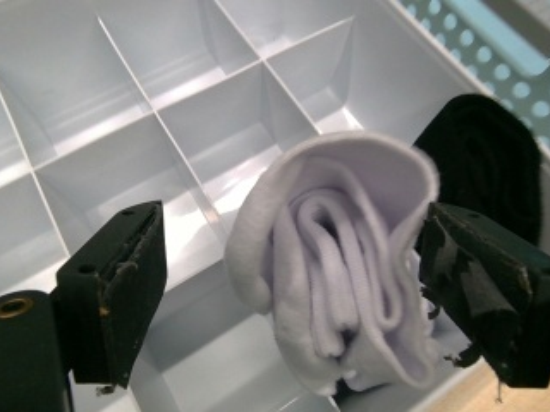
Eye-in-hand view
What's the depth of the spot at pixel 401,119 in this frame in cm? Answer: 21.1 centimeters
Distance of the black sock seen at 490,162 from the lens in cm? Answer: 15.3 centimeters
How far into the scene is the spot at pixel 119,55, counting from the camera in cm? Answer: 18.9 centimeters
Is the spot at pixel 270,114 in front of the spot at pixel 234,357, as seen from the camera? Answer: no
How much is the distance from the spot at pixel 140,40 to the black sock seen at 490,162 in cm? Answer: 20.4 centimeters
